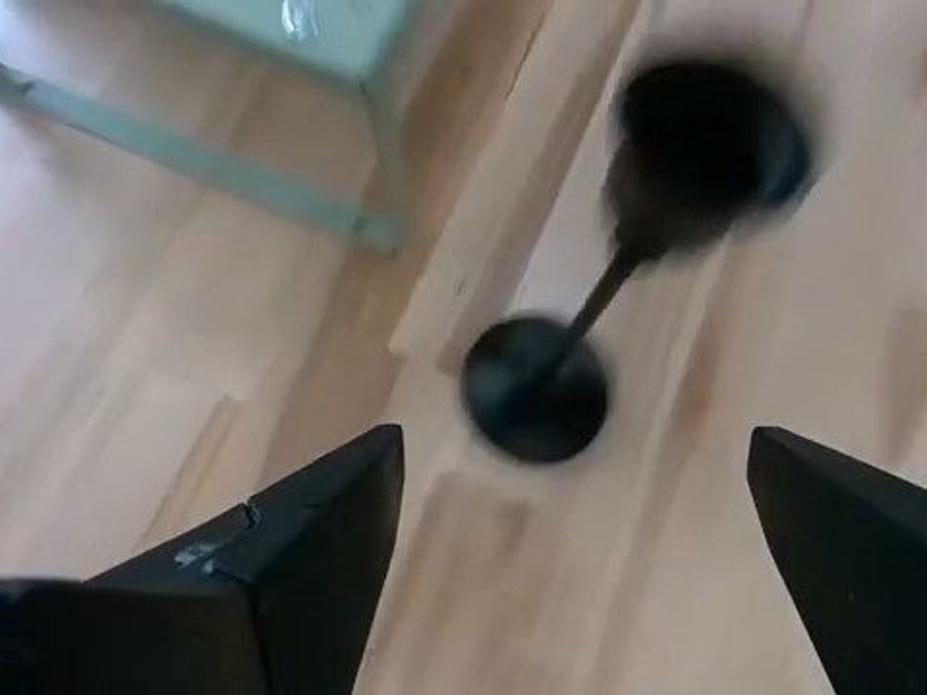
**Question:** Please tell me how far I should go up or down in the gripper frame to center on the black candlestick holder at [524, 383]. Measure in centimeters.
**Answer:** Move the gripper 5.5 centimeters down.

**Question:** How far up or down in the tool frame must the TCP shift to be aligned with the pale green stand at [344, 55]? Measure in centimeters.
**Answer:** Move 7.4 centimeters up.

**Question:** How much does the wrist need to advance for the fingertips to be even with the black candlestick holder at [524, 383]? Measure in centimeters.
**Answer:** About 16.8 centimeters along the axis.

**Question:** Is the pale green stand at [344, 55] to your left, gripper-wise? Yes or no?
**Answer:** yes

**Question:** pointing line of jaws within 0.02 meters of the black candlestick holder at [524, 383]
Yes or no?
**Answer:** no

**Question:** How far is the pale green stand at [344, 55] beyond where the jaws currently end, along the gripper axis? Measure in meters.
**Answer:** 0.090 meters forward.

